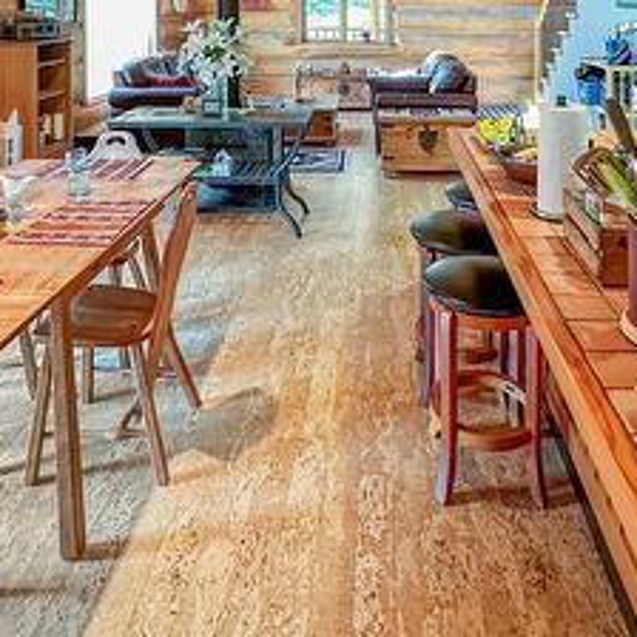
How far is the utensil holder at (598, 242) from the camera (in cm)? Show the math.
Opposite edges: (567, 188), (624, 286)
Physical size ≈ 19.5 cm
Size in the image = √((624 − 567)² + (286 − 188)²) = 113 px
Focal length ≈ 970 px
Distance = focal length × physical size / size in the image = 970 × 19.5 / 113 = 167.4 cm
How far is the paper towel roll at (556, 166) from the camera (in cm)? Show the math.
Opposite edges: (565, 105), (561, 218)
Physical size ≈ 24.7 cm
Size in the image = √((565 − 561)² + (218 − 105)²) = 113 px
Distance = focal length × physical size / size in the image = 970 × 24.7 / 113 = 212.0 cm
